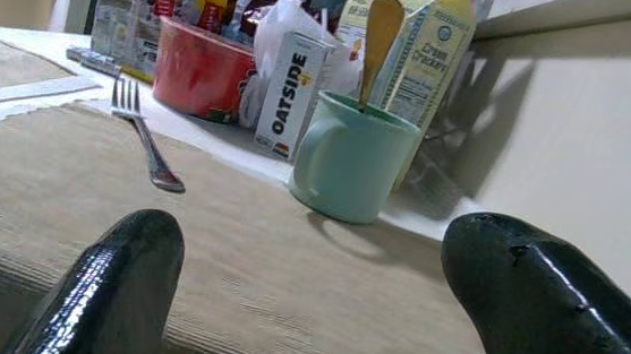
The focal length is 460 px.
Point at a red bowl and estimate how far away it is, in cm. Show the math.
Position in the image: (204, 69)
Endpoints: (157, 58), (244, 87)
Span in the image = √((244 − 157)² + (87 − 58)²) = 92 px
Actual span ≈ 10.1 cm
Distance from the camera = focal length × actual span ÷ span in the image = 460 × 10.1 ÷ 92 = 50.5 cm
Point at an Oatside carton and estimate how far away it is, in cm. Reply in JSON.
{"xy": [288, 108], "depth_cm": 45.2}
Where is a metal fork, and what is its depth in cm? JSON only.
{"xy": [126, 103], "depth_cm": 42.5}
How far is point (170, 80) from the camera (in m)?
0.484
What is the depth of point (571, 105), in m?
0.340
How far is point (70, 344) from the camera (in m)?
0.058
